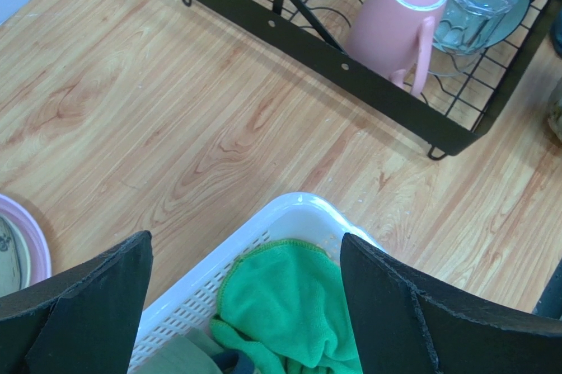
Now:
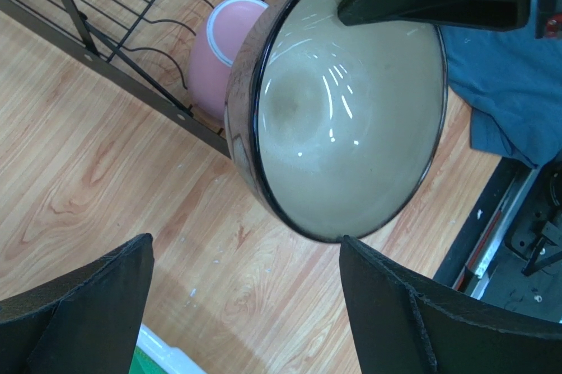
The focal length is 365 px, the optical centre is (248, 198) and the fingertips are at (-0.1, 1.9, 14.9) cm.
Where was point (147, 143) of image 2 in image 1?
[299, 101]
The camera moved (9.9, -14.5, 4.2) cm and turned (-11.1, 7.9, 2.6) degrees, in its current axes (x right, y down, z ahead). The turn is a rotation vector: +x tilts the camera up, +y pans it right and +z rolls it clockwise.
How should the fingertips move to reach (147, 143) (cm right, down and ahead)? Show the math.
Same point in image 1: (299, 101)
Lens distortion: small
Corrected for the turn = (299, 101) rotated by (11.1, -7.9, -2.6) degrees = (244, 20)
Shift in y = 20 − 143 = -123 px
Pixels from centre = 20 − 198 = -178 px
Depth = (focal length × move down − pixels from centre × move ahead) ÷ shift = (365 × (-14.5) − (-178) × 4.2) ÷ (-123) = (-5292.5 − (-747.6)) ÷ (-123) = -4544.9 ÷ (-123) = 37.0 cm
Right of the camera = (x − centre x) × depth ÷ focal length = (147 − 248) × 37.0 ÷ 365 = -10.2 cm
Down from the camera = (y − centre y) × depth ÷ focal length = (143 − 198) × 37.0 ÷ 365 = -5.6 cm
From the fingertips = (right, down, depth) − fingertips = (-10.2, -5.6, 37.0) − (-0.1, 1.9, 14.9) = (-10.1, -7.5, 22.1) cm
Would the fingertips close on that exact spot? no
